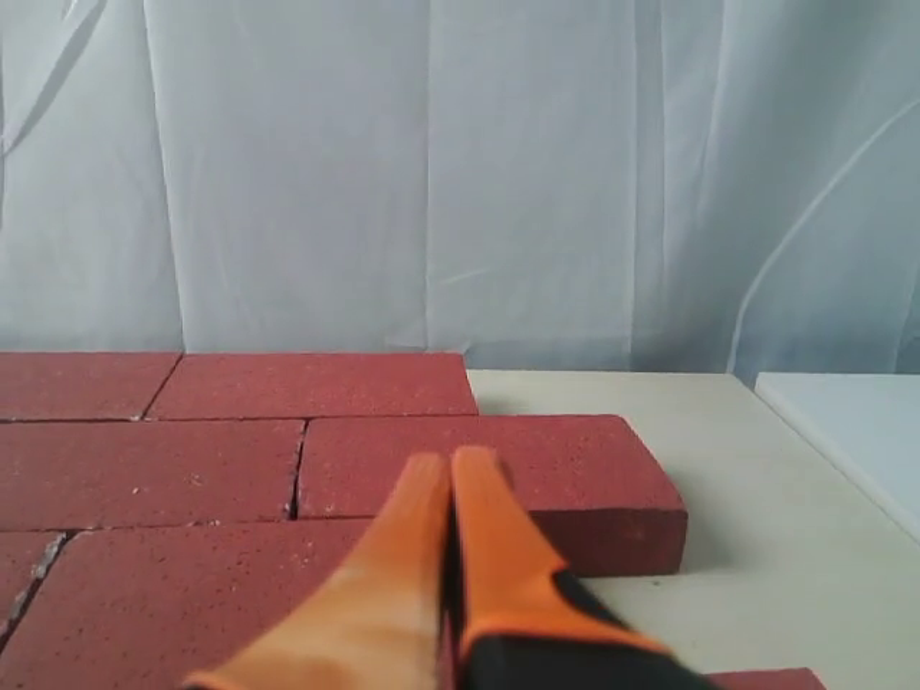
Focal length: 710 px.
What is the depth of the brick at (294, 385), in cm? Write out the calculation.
True size: about 23.2 cm
Edge pixels: (166, 385), (469, 385)
Size in pixels = 469 - 166 = 303 px
Distance from the camera = focal length * true size / size in pixels = 710 * 23.2 / 303 = 54.4 cm
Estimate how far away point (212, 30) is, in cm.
62.3
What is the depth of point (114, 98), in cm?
63.9
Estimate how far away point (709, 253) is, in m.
0.719
